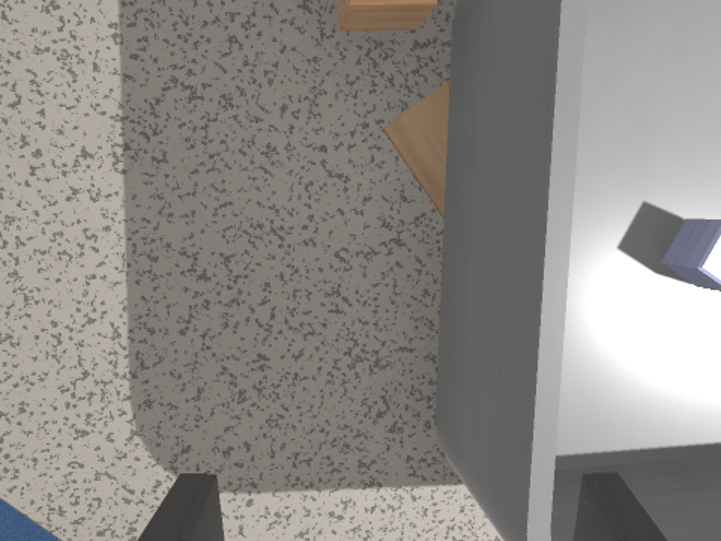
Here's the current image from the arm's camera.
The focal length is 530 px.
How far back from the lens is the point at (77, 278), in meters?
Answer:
0.205 meters
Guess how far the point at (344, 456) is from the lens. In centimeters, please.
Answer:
23.1 centimeters
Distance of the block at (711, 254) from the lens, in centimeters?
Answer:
21.7 centimeters
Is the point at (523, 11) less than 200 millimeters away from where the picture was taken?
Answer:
yes
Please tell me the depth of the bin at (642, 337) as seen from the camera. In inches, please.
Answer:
9.6 inches
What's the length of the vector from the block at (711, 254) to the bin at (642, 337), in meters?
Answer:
0.049 meters
